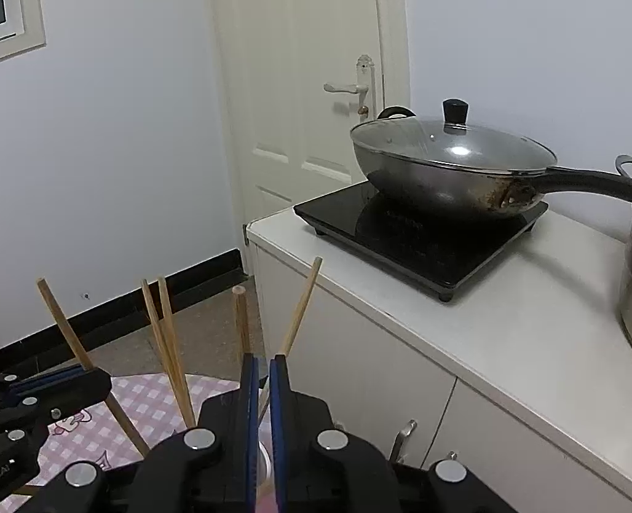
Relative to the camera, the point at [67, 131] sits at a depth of 1.180 m.
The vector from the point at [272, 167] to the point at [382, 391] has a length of 1.113 m.
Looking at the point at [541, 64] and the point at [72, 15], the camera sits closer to the point at [541, 64].
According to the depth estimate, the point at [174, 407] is 0.380 m from the camera.
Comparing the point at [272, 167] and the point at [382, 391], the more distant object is the point at [272, 167].
